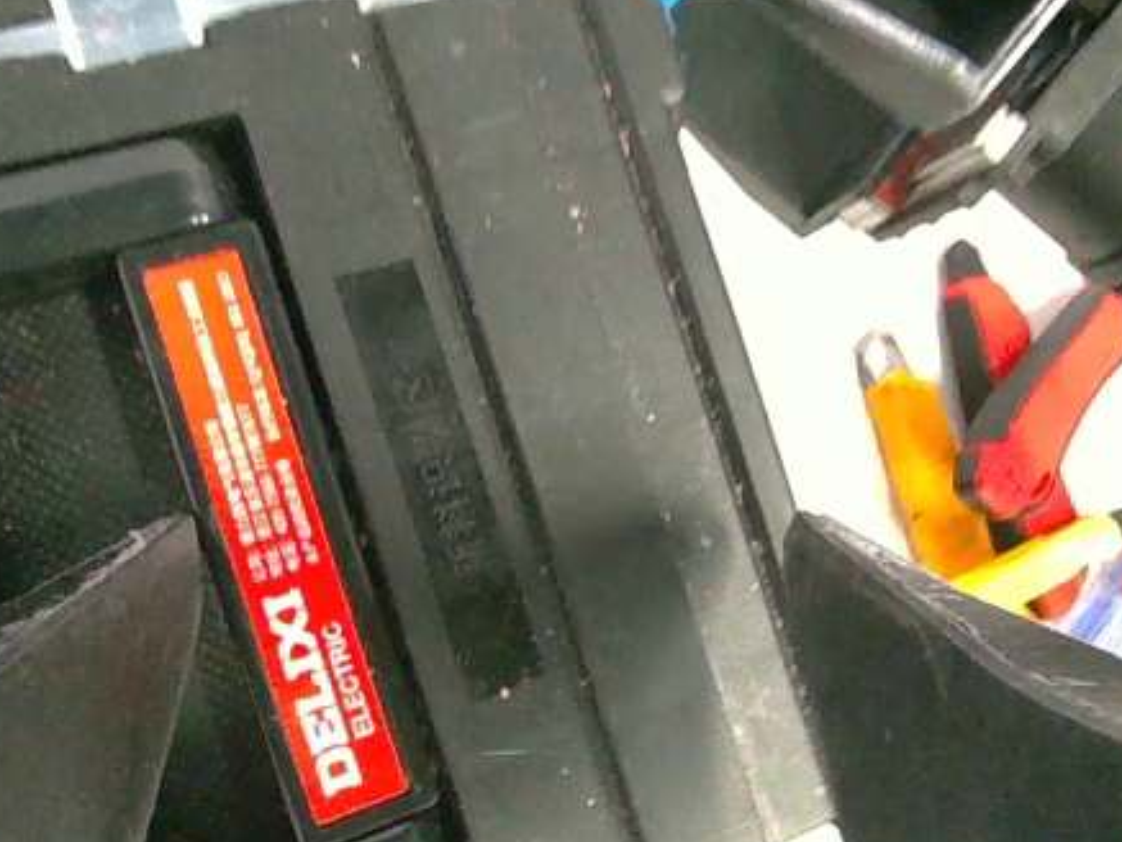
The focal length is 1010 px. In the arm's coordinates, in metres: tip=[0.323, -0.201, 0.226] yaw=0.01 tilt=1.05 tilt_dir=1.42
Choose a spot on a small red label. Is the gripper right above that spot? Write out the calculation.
Small red label: at (206, 317)
Going straight down, the gripper lands at: (475, 545)
Error right in the picture ≈ -0.041 m
Error up in the picture ≈ 0.033 m
Picture right, in the arm's axes = (cos(yaw), sin(yaw)) = (cos(0.01), sin(0.01)) = (1.000, 0.010)
Picture up, in the arm's axes = (-sin(yaw), cos(yaw)) = (-0.010, 1.000)
Move = error right * picture right + error up * picture up = -0.041 * (1.000, 0.010) + 0.033 * (-0.010, 1.000) = (-0.041, 0.033) m
Goal = tip + move = (0.323, -0.201) + (-0.041, 0.033) = (0.282, -0.168) m
Length of the move = sqrt((-0.041)^2 + 0.033^2) = 0.053 m
Lined up (within 0.02 m)? 0.053 >= 0.02, so no
